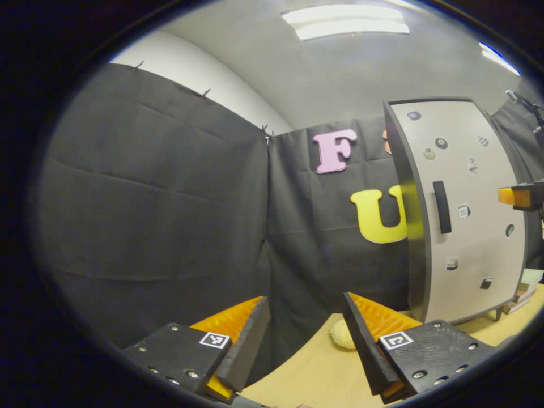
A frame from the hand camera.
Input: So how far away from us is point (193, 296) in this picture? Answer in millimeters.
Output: 610 millimetres.
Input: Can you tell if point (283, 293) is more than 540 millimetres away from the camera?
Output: Yep.
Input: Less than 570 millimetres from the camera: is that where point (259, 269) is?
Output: Nope.
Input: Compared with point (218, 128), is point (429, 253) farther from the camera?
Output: Nope.
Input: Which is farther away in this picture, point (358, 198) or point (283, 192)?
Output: Point (283, 192).
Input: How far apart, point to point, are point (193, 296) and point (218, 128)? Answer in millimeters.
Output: 984 millimetres.
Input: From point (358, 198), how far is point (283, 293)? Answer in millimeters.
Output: 766 millimetres.
